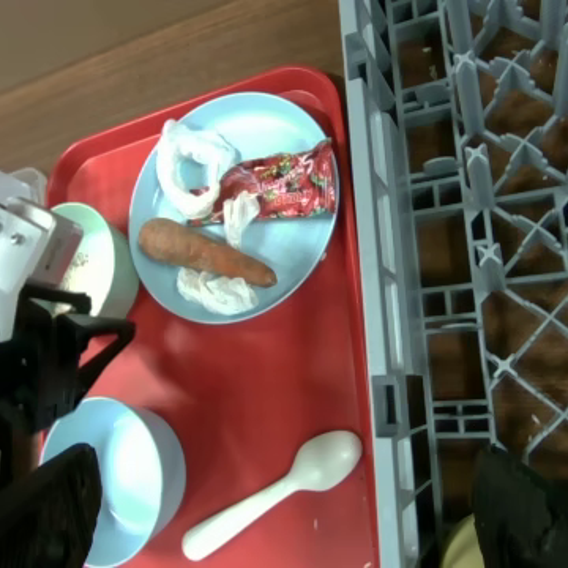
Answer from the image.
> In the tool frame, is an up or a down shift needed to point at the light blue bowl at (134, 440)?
down
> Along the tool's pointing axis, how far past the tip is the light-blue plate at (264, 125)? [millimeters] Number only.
347
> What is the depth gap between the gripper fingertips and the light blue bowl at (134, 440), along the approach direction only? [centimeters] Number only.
23.7
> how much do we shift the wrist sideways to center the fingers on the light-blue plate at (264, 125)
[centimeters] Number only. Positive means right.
-1.9
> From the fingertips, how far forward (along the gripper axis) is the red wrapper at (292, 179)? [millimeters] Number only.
292
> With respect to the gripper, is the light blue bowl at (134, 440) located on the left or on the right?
left
